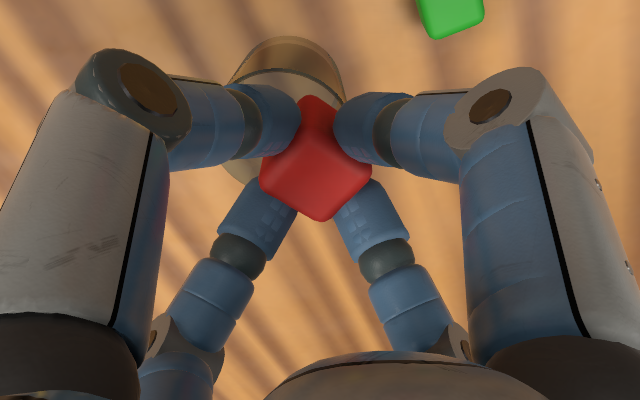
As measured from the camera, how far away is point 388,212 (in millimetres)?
152

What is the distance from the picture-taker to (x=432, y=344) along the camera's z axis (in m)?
0.13

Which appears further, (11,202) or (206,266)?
(206,266)

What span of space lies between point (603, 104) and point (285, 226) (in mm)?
223

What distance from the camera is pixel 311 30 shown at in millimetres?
247

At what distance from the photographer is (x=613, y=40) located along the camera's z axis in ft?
0.81

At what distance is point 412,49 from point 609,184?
17.0 centimetres

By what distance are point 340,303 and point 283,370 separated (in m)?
0.12

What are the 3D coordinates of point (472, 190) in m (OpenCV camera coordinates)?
(0.025, -0.002, 0.076)

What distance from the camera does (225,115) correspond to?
0.10 metres

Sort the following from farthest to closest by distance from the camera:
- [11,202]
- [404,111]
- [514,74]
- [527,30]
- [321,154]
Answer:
[527,30] → [321,154] → [404,111] → [514,74] → [11,202]

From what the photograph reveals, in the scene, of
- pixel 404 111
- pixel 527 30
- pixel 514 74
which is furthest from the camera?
pixel 527 30

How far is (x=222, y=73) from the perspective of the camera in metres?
0.26

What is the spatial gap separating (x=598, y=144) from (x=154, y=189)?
0.973 feet

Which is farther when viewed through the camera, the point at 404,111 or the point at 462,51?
the point at 462,51

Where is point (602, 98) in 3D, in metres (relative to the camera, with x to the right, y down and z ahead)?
(0.166, -0.060, 0.268)

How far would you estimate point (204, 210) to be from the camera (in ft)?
1.07

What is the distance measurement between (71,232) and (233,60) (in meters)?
0.22

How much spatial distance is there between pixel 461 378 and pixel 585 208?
0.04 meters

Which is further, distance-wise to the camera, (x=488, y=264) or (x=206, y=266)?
(x=206, y=266)

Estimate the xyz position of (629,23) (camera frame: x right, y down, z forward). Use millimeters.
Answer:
(164, -94, 242)

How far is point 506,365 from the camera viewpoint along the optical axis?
53 mm

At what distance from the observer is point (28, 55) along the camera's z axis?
258 mm
